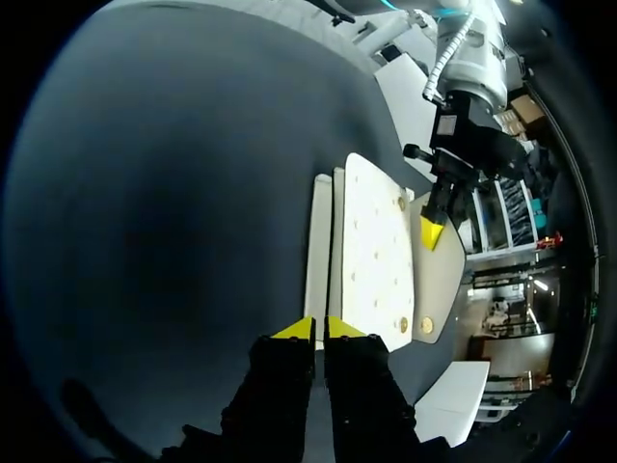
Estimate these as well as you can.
Query: How far is the bag at pixel [371, 241] from pixel [353, 122]? Give it in inches.
Result: Roughly 9.8 inches
Query: Assess if the bag at pixel [371, 241] is at a larger distance from the camera than pixel [307, 94]. Answer yes or no.
Result: No
Query: How far off is pixel [228, 277] from whoever took this picture? Give it in inches.
Result: Roughly 6.2 inches
